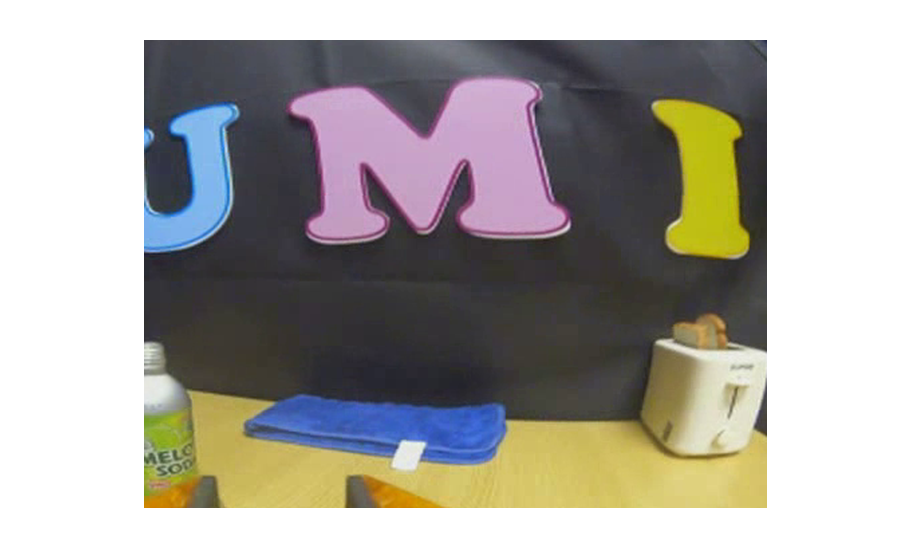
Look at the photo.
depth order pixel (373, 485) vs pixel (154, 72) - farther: pixel (154, 72)
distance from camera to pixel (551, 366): 56.1 centimeters
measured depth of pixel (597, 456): 43.2 centimeters
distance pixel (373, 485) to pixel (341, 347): 48.1 centimeters
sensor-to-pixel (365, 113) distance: 50.8 centimeters
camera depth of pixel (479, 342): 56.3 centimeters
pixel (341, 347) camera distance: 57.8 centimeters
